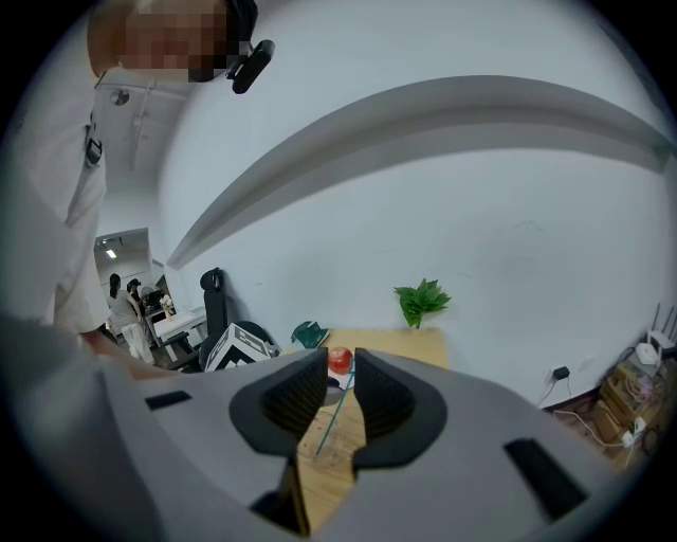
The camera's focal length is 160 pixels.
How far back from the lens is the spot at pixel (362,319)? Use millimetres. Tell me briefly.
Estimated at 659 millimeters.

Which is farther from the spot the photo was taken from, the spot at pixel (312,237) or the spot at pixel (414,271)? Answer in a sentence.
The spot at pixel (312,237) is more distant.

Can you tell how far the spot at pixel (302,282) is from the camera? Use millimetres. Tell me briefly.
755 millimeters or so.

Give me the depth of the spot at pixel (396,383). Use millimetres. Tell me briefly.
About 64 millimeters from the camera.

